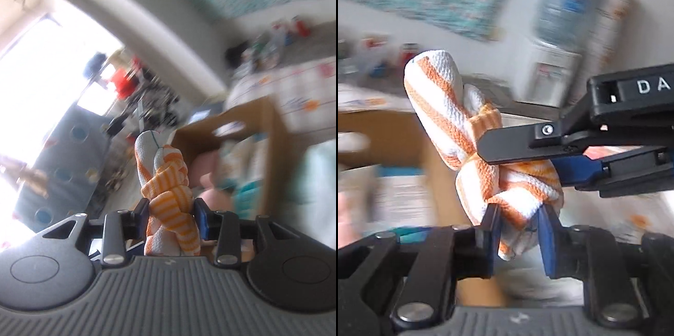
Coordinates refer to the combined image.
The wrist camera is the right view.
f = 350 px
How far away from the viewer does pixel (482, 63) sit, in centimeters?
208.9
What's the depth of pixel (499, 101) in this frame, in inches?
77.5
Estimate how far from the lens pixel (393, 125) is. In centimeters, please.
45.5
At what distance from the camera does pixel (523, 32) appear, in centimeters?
200.7
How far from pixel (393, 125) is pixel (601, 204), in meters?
0.379
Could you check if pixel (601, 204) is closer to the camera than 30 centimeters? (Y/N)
N.
